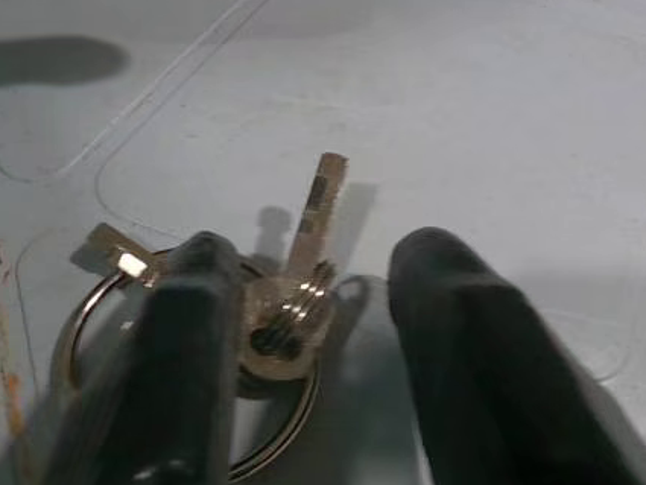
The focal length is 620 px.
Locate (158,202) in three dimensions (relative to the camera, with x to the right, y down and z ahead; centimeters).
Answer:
(-3.3, -0.8, 12.2)

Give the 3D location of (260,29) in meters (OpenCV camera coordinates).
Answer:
(-0.016, -0.055, 0.156)

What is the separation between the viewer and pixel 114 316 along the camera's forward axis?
0.364 feet

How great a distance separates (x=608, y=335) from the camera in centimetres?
12.3

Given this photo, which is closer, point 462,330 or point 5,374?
point 462,330

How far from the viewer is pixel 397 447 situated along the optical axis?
0.325ft

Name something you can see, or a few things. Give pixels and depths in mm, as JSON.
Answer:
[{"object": "keys", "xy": [277, 304], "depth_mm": 113}]

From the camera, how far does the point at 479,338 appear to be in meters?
0.072

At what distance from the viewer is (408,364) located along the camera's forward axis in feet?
0.308

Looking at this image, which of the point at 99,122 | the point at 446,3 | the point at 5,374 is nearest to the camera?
the point at 5,374

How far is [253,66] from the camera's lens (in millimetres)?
149

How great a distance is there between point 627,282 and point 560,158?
3.3 cm

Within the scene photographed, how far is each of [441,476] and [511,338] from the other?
21 mm

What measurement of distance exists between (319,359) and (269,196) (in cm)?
3.5

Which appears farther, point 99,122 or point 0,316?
point 99,122

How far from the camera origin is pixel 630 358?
0.398 ft

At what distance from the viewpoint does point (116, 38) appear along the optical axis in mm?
145
